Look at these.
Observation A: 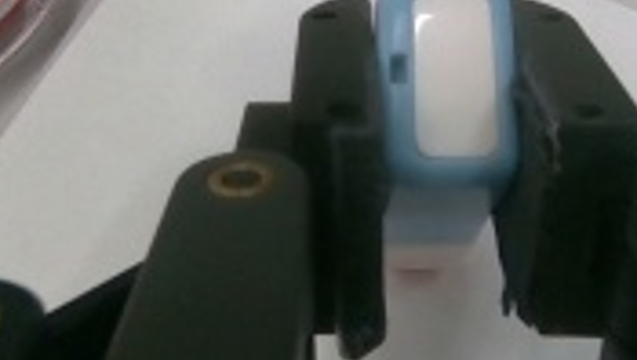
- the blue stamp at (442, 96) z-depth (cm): 9.4
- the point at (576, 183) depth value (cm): 8.1
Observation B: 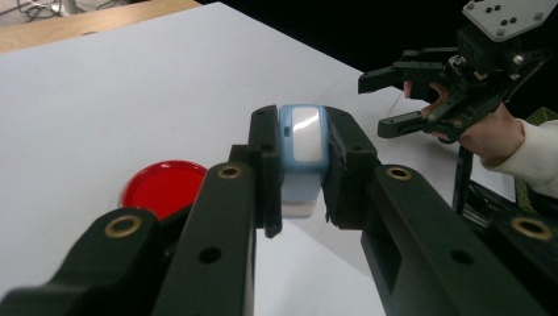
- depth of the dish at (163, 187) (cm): 22.9
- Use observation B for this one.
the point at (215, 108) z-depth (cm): 33.3
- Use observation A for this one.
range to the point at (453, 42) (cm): 9.5
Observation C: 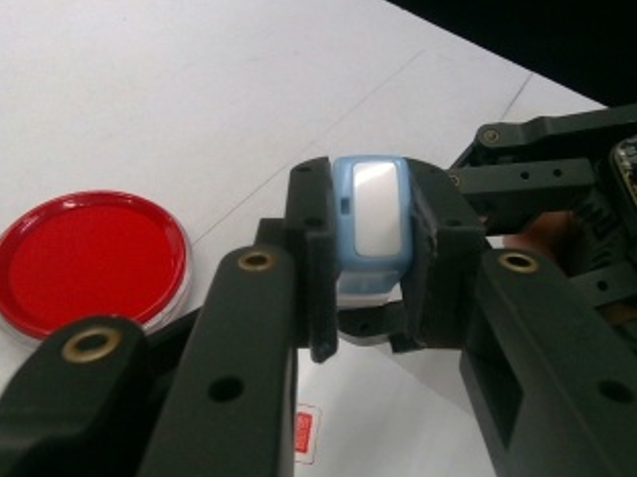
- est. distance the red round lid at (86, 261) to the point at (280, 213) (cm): 9.8
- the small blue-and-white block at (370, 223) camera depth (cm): 9.8
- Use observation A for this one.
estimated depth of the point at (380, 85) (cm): 9.2
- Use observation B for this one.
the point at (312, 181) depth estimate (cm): 10.2
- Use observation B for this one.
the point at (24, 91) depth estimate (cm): 28.0
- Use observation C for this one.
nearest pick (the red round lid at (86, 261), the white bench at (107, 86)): red round lid
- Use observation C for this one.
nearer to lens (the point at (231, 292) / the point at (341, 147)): point at (231, 292)
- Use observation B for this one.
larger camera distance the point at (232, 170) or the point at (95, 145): point at (95, 145)
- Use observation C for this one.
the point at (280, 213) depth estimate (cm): 24.5
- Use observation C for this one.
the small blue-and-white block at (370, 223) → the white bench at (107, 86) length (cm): 24.8
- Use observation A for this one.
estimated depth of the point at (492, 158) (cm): 9.2
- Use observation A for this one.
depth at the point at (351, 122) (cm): 8.3
